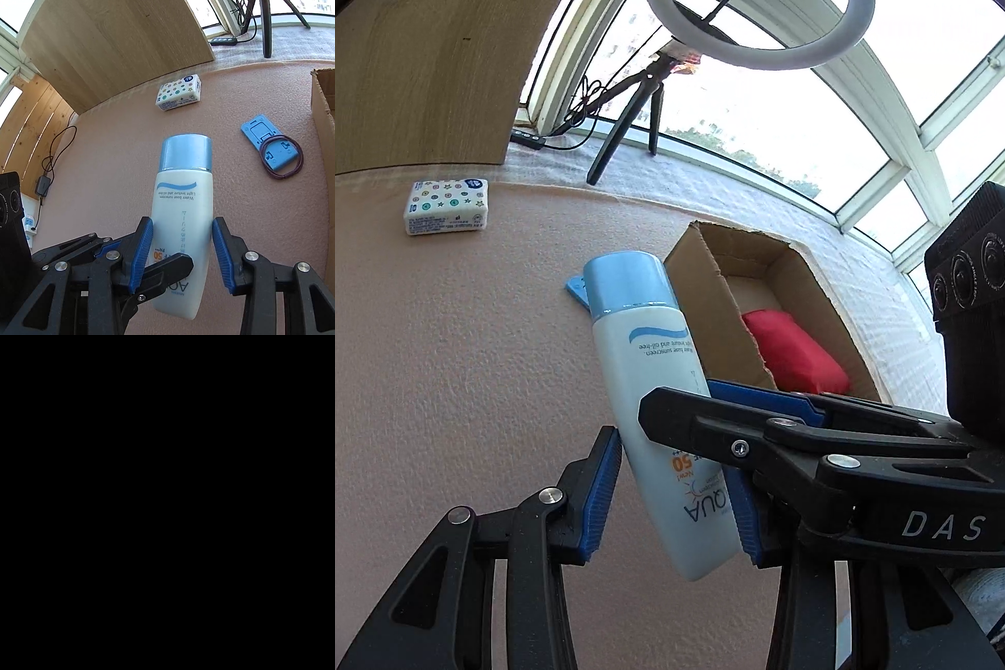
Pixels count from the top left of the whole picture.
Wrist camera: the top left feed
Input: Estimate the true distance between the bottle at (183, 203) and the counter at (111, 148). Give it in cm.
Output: 28.7 cm.
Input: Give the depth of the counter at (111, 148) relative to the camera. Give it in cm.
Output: 35.9 cm.
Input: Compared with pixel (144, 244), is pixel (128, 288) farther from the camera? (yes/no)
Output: No.
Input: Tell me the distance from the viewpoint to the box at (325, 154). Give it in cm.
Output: 12.3 cm.
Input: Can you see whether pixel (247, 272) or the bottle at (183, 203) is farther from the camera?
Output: The bottle at (183, 203).
